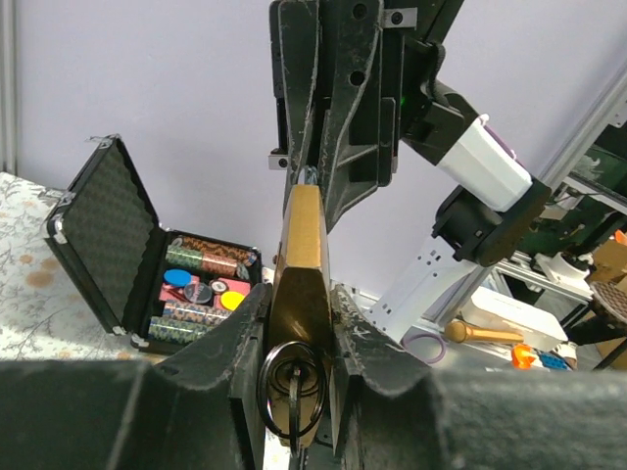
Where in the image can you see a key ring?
(291,377)

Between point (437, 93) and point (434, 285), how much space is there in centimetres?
30.1

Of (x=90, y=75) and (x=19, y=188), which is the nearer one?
(x=90, y=75)

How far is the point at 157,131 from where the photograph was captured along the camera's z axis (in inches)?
33.14

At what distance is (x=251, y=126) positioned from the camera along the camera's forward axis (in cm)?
82.6

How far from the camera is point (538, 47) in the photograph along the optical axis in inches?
27.86

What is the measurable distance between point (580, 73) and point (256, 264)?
68.4 cm

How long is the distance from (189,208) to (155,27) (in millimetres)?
360

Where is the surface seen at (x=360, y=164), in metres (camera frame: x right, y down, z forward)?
(0.026, -0.040, 0.240)

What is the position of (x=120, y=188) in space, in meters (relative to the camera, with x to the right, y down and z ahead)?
(-0.337, -0.081, 0.727)

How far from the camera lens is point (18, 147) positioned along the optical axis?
2.882 feet

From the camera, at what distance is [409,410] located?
4.4 cm

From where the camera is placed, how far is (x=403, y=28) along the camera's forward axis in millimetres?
230

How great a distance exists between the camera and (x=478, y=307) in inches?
40.50

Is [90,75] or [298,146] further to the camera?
[90,75]

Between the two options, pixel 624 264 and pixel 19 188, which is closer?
pixel 19 188

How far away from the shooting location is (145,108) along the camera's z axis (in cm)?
81.9

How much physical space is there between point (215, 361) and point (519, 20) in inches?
31.34
